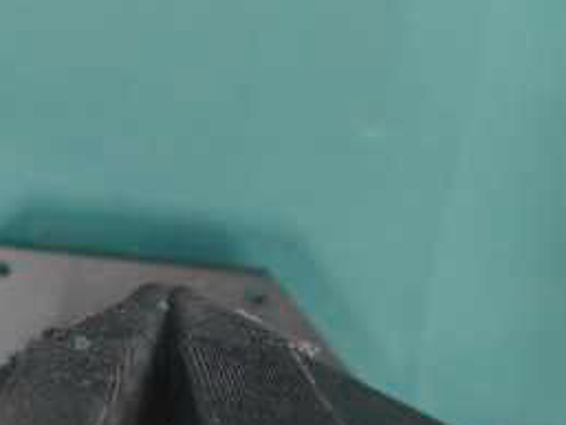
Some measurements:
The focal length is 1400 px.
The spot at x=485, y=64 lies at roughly 44.3 centimeters from the camera.
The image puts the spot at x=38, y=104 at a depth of 43.2 centimeters.
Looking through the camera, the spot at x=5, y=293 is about 42.9 centimeters away.
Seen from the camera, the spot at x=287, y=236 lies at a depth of 45.0 centimeters.
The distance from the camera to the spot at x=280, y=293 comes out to 44.0 centimeters.
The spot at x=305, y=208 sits 44.9 centimeters from the camera.
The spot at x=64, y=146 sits 43.6 centimeters from the camera.
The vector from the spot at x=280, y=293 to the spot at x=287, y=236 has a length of 2.1 centimeters.
